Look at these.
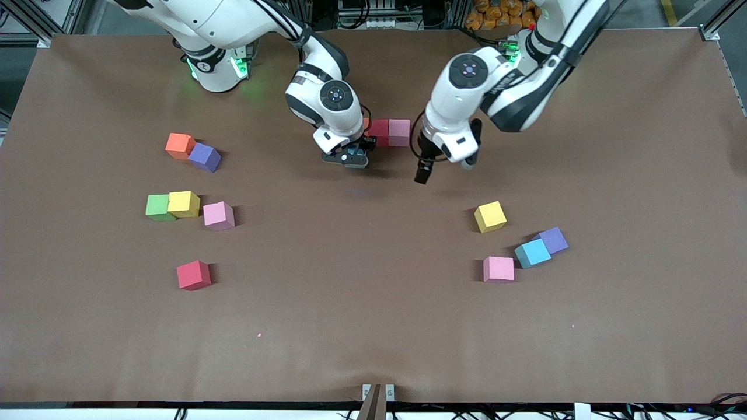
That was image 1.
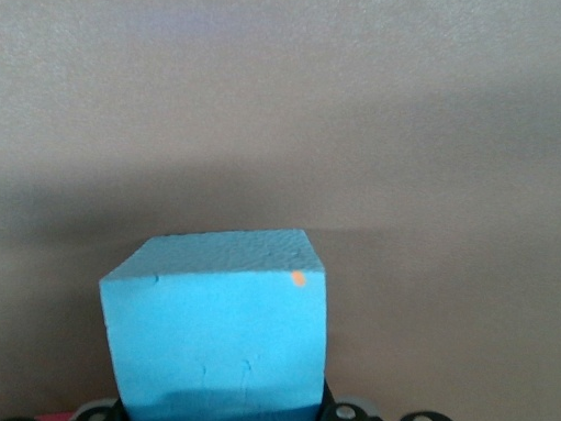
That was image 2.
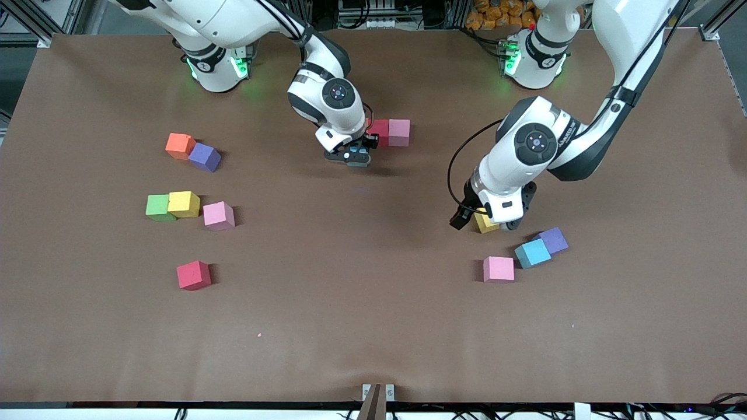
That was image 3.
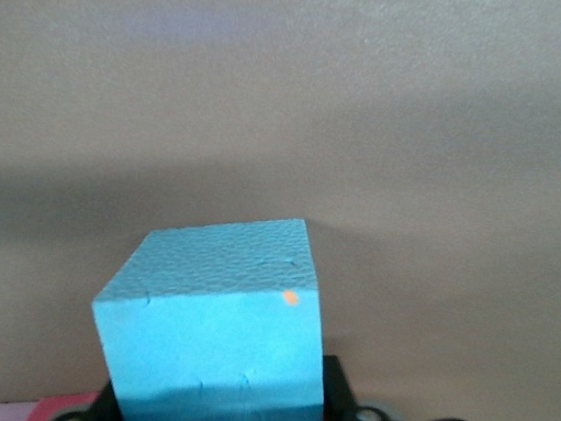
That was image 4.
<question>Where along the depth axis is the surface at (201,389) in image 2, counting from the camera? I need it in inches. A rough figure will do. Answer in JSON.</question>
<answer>{"value_in": 4}</answer>
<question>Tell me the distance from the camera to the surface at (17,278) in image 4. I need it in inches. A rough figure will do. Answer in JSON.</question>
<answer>{"value_in": 7}</answer>
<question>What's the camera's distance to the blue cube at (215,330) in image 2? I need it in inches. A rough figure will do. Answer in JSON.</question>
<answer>{"value_in": 4}</answer>
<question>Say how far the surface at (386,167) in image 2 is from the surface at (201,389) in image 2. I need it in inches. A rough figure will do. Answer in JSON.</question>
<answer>{"value_in": 4}</answer>
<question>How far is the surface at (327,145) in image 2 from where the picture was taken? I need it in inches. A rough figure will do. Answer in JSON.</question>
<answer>{"value_in": 6}</answer>
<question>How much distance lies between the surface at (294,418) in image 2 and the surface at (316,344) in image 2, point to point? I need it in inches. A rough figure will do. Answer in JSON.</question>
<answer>{"value_in": 1}</answer>
